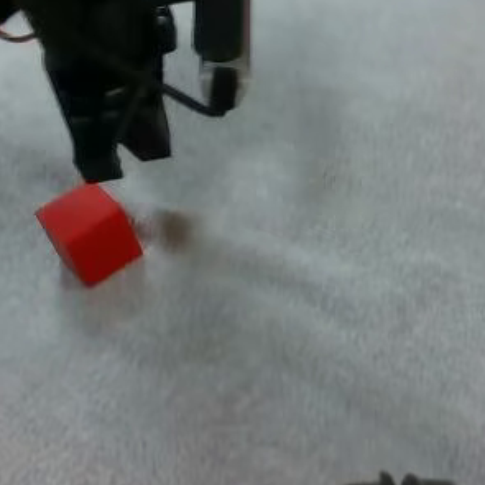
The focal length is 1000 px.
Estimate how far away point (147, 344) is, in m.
0.550
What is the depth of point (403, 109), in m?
0.646
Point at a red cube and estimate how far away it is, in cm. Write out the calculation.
Position in the image: (89, 229)
Opposite edges: (68, 193), (114, 271)
Size in pixels = √((114 − 68)² + (271 − 193)²) = 91 px
Real size ≈ 5.3 cm
Distance = focal length × real size / size in pixels = 1000 × 5.3 / 91 = 58.2 cm
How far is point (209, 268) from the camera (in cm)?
58.0
